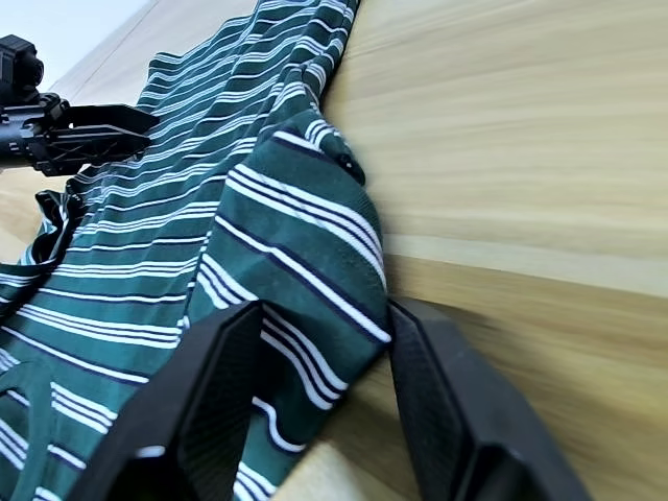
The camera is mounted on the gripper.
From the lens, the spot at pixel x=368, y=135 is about 5.9 in away.
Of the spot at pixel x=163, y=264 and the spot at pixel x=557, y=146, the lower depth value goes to the spot at pixel x=557, y=146.
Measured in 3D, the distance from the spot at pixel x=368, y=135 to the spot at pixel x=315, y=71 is 2.1 in.
